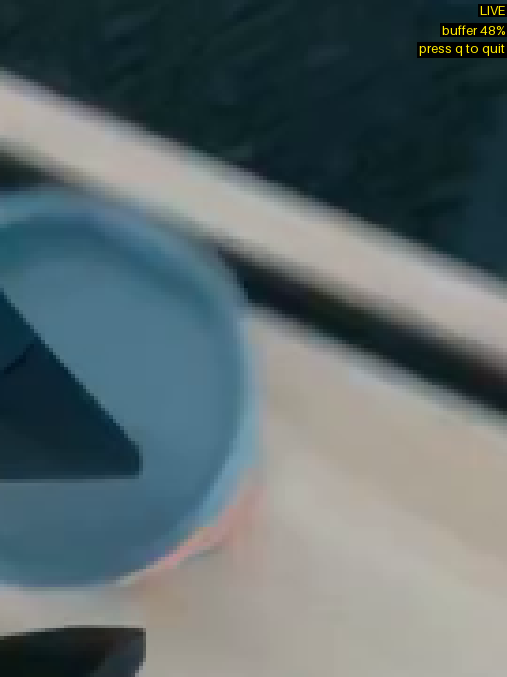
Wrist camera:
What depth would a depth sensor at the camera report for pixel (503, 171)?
Roughly 89 cm

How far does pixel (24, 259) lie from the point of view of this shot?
Roughly 14 cm

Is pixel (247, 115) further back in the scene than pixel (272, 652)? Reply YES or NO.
YES

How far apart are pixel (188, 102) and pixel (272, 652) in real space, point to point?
Roughly 82 cm

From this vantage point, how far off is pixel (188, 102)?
Roughly 91 cm

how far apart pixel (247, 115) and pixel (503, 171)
Roughly 27 cm

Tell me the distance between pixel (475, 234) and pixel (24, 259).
Roughly 78 cm

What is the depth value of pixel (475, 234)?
Roughly 86 cm

